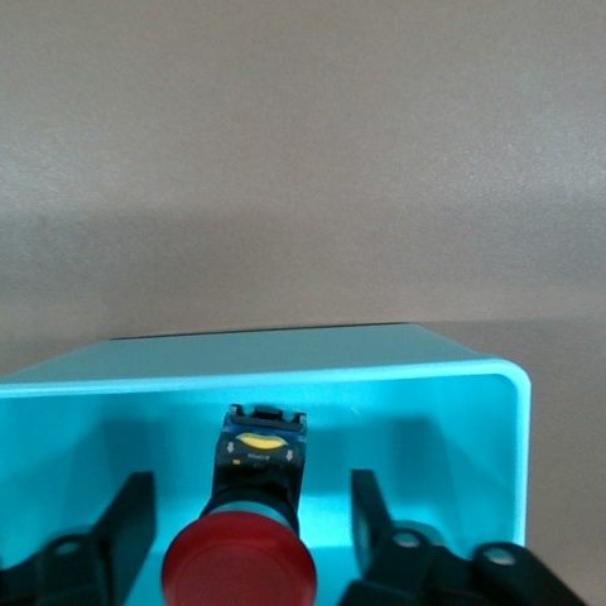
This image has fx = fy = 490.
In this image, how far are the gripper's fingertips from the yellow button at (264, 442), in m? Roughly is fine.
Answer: Something like 0.03 meters.
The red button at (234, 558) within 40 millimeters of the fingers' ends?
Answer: no
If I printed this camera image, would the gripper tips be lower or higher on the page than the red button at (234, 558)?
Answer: The gripper tips are higher in the camera image.
